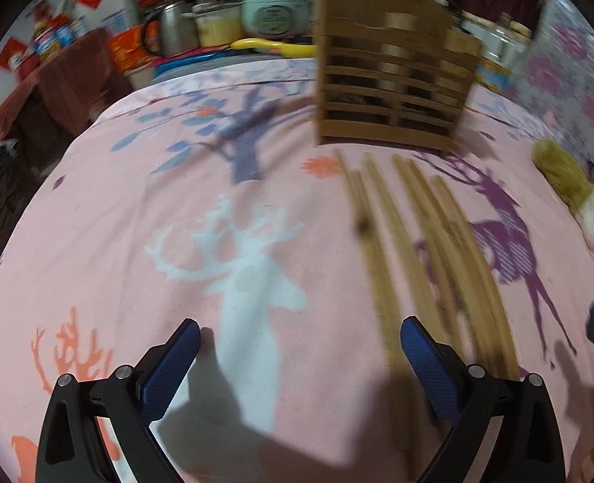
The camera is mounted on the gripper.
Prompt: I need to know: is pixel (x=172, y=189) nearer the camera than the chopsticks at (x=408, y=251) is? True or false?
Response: False.

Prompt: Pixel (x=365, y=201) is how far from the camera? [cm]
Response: About 15.6 cm.

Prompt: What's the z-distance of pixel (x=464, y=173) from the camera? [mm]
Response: About 180 mm.

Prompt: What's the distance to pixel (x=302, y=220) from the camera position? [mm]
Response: About 148 mm.

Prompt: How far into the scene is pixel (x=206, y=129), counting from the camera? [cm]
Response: About 21.5 cm.

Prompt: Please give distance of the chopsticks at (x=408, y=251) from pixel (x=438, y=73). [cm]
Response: About 15.6 cm.

